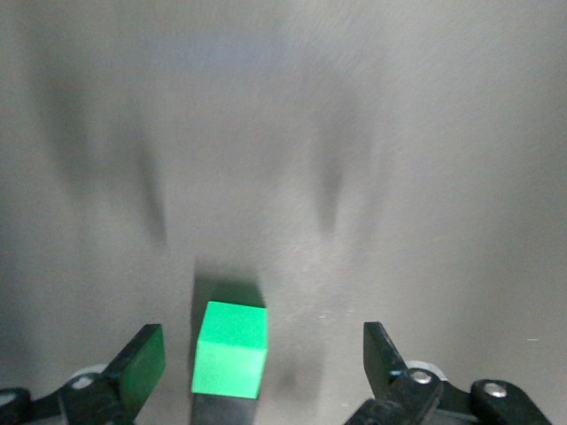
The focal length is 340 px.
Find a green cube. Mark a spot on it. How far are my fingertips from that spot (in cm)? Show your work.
Where the fingertips would meet: pixel (264, 346), depth ≈ 16.4 cm
Green cube: pixel (230, 349), depth ≈ 16.9 cm
Ahead = object depth - fingertip depth = 16.9 - 16.4 = 0.5 cm
Right of the fingertips ≈ -1.7 cm
Down from the fingertips ≈ 0.3 cm
Total distance = √(ahead² + right² + down²) = √(0.5² + (-1.7)² + 0.3²) = 1.8 cm
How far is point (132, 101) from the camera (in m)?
0.163
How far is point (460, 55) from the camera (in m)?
0.163
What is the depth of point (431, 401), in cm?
9.4
